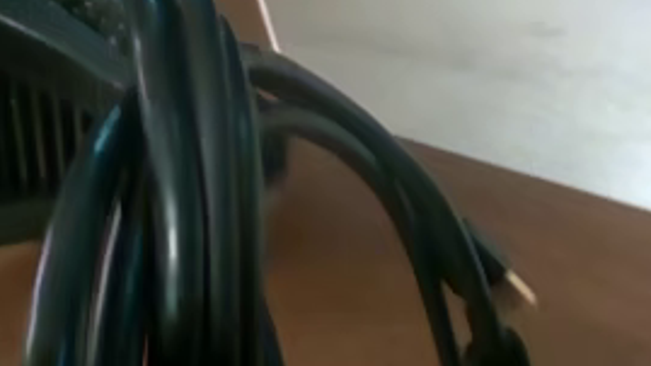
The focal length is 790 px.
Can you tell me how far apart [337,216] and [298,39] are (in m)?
0.323

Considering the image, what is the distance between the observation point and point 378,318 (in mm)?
716

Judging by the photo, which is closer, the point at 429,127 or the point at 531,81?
the point at 531,81

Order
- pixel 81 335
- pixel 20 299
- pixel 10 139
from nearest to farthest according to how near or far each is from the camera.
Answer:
pixel 81 335 < pixel 10 139 < pixel 20 299

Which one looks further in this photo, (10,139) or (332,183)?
(332,183)

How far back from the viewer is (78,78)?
0.135m

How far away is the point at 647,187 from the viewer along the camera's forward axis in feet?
2.399

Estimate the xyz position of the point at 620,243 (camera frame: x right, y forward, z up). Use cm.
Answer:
(26.1, 71.2, -5.3)

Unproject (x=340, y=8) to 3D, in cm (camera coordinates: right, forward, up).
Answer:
(1.7, 97.7, 21.8)

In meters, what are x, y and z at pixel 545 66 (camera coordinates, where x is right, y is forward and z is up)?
(0.209, 0.754, 0.111)

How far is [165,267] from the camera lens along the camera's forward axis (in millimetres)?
82

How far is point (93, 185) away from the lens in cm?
8.5

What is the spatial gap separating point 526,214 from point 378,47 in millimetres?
291

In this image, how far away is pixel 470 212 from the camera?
0.820 m

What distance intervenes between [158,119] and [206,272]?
18mm

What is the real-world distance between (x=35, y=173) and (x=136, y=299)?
0.080 m

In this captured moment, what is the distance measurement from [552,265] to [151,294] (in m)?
0.667

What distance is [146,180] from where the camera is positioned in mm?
86

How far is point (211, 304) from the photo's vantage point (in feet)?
0.270

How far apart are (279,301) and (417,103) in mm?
314

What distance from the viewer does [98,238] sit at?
8.3cm

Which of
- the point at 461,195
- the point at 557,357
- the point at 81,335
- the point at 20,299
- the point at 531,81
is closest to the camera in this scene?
the point at 81,335

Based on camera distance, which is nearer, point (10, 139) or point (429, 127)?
point (10, 139)
